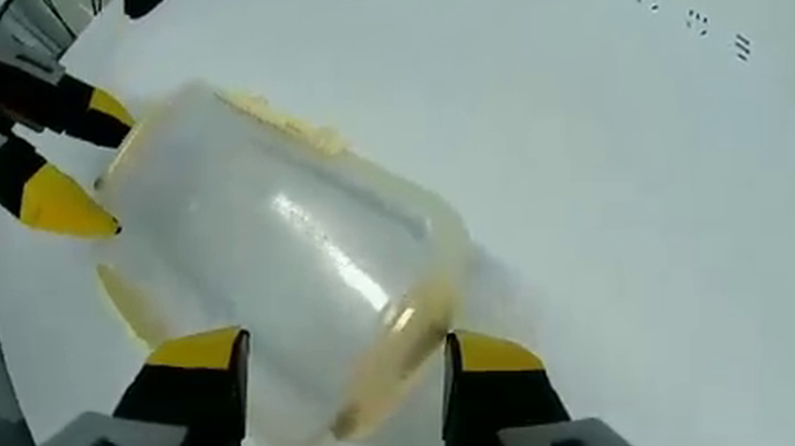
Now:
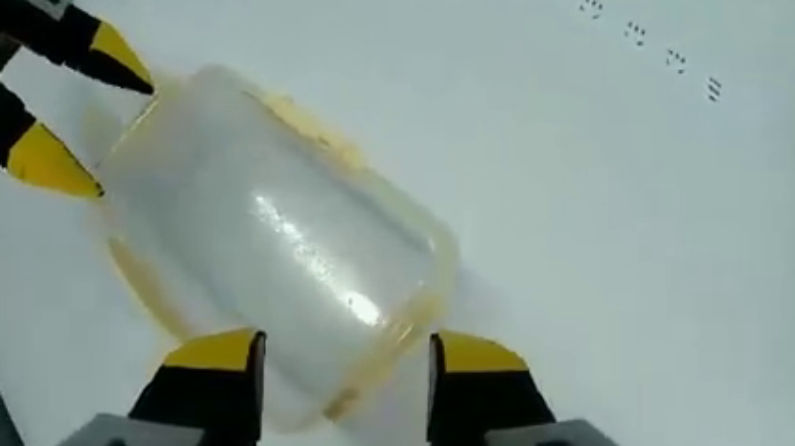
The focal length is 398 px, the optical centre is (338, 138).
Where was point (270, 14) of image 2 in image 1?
[265, 28]
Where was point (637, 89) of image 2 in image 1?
[656, 56]
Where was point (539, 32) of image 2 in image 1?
[542, 10]
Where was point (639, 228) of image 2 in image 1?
[673, 211]
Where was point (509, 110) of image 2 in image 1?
[516, 95]
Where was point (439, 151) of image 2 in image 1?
[442, 148]
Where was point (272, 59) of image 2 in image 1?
[268, 72]
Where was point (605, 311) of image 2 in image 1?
[640, 310]
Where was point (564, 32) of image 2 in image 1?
[569, 7]
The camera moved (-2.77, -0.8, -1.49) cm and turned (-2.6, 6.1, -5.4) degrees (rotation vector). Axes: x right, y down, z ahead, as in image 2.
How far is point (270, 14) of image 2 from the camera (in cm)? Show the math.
Same point in image 1: (265, 28)
Lens distortion: small
Without the rotation = (265, 28) rotated by (2.6, -6.1, 5.4) degrees = (231, -3)
Shift in x = 231 − 270 = -39 px
Pixels from centre = 231 − 338 = -107 px
Depth = (focal length × move right − pixels from centre × move ahead) ÷ shift = (398 × (-2.77) − (-107) × (-1.49)) ÷ (-39) = (-1102.46 − 159.43) ÷ (-39) = -1261.89 ÷ (-39) = 32.4 cm
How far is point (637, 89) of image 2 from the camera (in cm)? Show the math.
Same point in image 1: (656, 56)
Lens distortion: too large to triangulate
Depth by eye ≈ 22.7 cm
